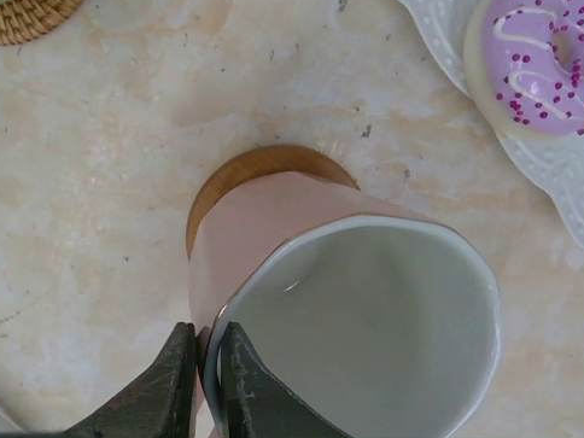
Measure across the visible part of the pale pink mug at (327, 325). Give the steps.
Actual size ≈ 8.5 cm
Edge pixels: (196, 329), (499, 322)
Size in the image = sqrt((499 - 196)^2 + (329 - 322)^2) = 303 px
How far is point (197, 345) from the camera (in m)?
0.128
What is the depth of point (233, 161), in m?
0.244
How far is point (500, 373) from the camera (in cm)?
29.1
